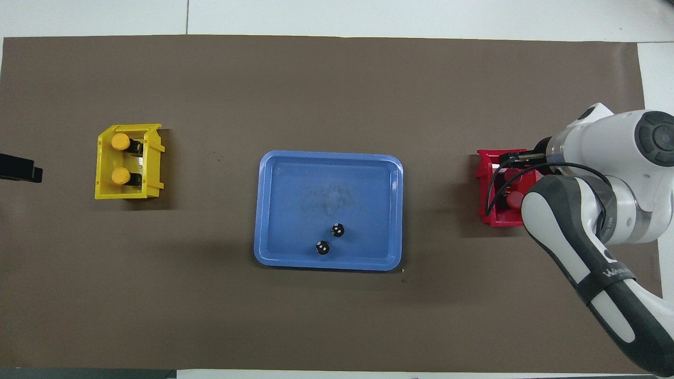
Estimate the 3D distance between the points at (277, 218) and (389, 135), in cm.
33.7
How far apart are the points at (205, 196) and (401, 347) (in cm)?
57.1
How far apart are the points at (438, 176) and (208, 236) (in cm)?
56.2
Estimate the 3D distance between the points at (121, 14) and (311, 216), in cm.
70.6
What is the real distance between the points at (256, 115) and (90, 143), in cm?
40.0
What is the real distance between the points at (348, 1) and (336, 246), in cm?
61.6
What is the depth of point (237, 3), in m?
0.91
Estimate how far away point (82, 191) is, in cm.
85.3
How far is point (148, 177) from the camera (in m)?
0.79
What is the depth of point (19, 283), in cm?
83.9
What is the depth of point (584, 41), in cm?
89.0
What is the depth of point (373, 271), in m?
0.83
